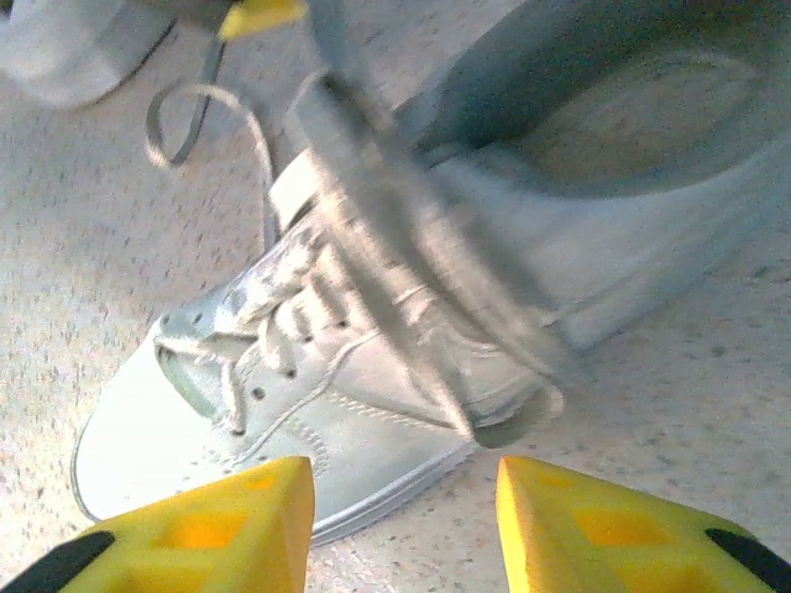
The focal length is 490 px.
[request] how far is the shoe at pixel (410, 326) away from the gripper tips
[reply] Around 1.2 in.
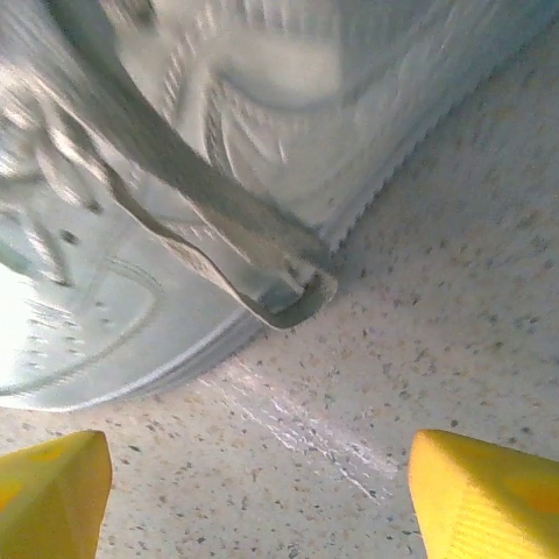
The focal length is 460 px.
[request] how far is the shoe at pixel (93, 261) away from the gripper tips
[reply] Around 2.6 in.
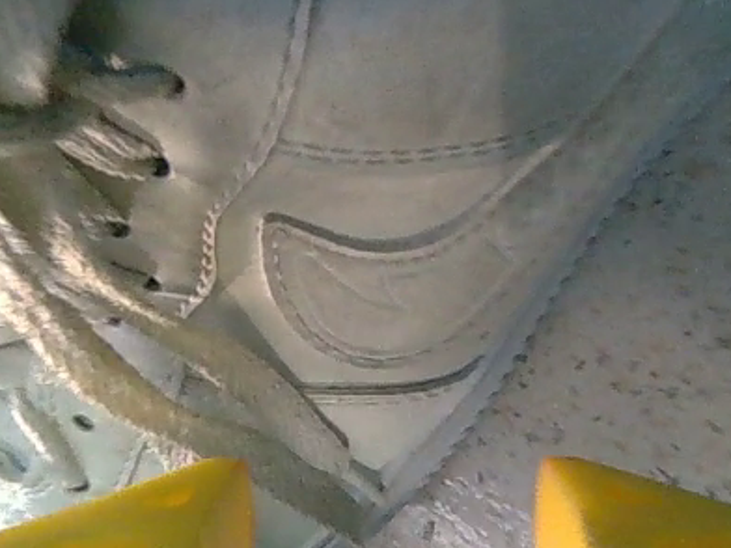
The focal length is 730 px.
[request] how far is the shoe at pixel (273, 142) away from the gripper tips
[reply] Around 1.9 in.
